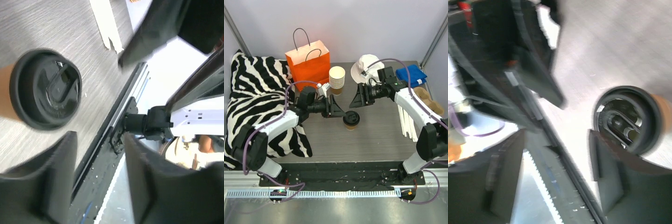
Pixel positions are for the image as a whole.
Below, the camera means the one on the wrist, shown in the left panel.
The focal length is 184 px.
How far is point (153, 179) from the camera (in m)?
0.069
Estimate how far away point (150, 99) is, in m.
0.785
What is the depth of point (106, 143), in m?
0.476
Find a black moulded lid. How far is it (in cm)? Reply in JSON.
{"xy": [47, 88], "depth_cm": 18.0}
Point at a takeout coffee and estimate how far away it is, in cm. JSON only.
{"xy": [10, 95], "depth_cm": 16.5}
